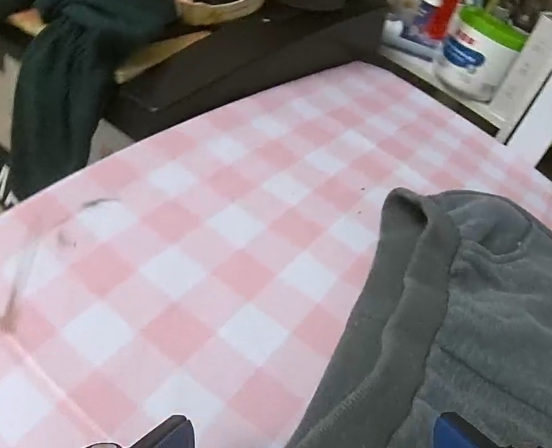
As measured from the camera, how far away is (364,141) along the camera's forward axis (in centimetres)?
38.7

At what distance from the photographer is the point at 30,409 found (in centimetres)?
16.7

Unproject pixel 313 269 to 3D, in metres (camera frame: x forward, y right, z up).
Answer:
(0.266, 0.020, -0.025)

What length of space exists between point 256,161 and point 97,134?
141 mm

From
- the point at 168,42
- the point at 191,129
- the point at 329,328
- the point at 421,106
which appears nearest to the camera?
the point at 329,328

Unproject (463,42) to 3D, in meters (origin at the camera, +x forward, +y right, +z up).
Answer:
(0.516, 0.214, 0.224)

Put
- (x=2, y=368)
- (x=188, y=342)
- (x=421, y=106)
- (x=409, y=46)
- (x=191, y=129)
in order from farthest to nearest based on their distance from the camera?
(x=409, y=46) → (x=421, y=106) → (x=191, y=129) → (x=188, y=342) → (x=2, y=368)

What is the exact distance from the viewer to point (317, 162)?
0.343m

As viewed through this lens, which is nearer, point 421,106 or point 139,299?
point 139,299

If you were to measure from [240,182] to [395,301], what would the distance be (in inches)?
4.80

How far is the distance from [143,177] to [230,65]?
0.443 ft

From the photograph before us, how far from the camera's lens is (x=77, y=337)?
19.8 cm

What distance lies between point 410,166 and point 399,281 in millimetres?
147

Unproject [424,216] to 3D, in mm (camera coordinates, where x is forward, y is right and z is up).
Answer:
(300, 95, 6)

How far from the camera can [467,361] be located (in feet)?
0.754

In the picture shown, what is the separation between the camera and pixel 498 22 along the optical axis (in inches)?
20.71

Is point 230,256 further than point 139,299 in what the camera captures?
Yes

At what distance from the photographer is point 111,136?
1.201 ft

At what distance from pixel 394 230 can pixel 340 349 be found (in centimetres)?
10.0

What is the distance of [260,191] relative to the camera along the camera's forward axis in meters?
0.303

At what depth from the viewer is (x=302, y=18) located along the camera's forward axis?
433mm

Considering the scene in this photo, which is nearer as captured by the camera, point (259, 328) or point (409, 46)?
point (259, 328)

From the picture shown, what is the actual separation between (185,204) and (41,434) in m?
0.152
